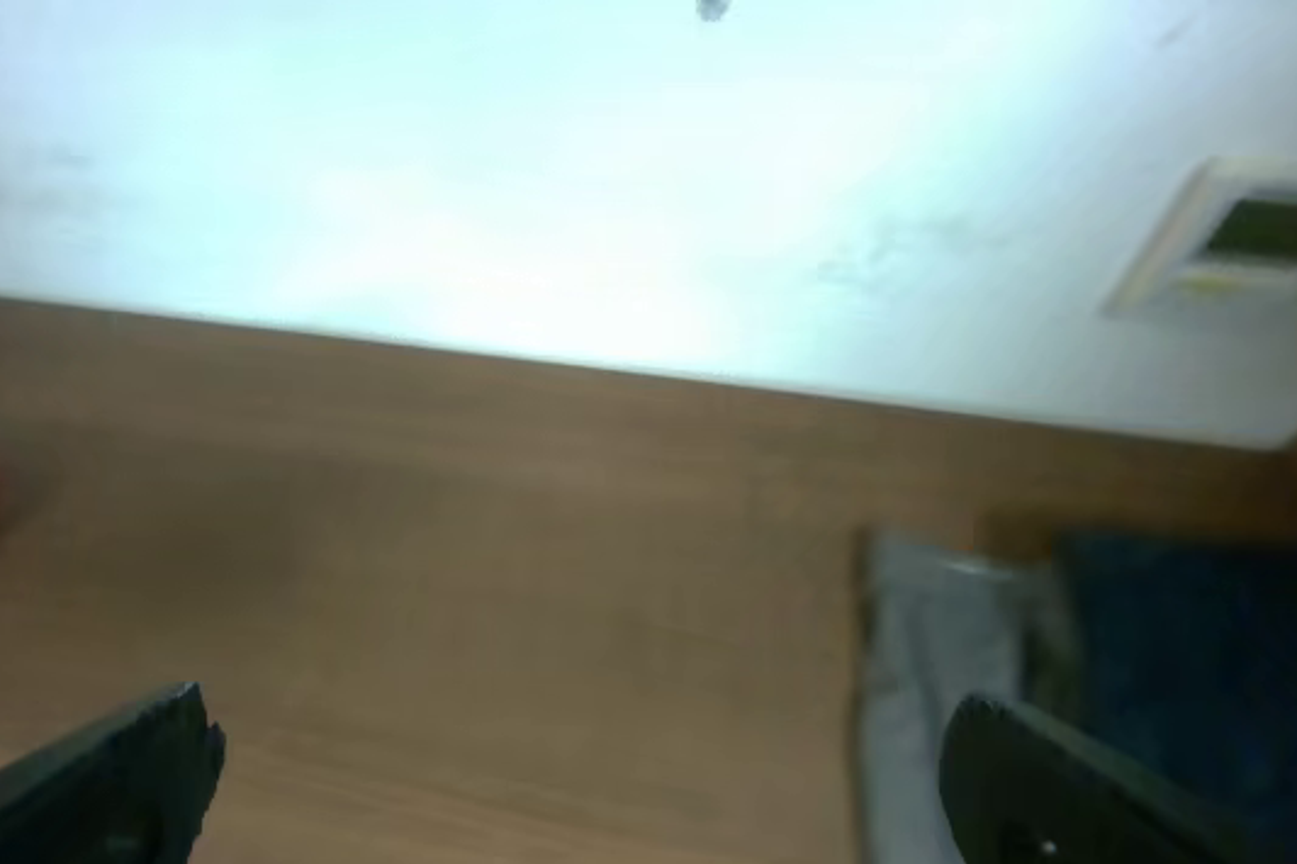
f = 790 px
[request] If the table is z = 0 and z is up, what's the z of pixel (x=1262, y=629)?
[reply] Roughly 75 mm.
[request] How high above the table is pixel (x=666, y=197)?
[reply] Roughly 188 mm.
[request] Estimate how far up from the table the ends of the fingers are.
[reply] Roughly 440 mm.
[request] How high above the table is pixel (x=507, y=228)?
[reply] Roughly 145 mm.
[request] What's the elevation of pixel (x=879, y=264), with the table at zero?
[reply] Roughly 147 mm.
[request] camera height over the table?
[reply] Roughly 535 mm.
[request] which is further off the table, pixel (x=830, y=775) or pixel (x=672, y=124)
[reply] Pixel (x=672, y=124).
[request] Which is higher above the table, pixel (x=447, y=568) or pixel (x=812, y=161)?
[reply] Pixel (x=812, y=161).
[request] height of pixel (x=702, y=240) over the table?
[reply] Roughly 152 mm.
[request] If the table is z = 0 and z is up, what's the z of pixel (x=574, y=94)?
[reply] Roughly 264 mm.
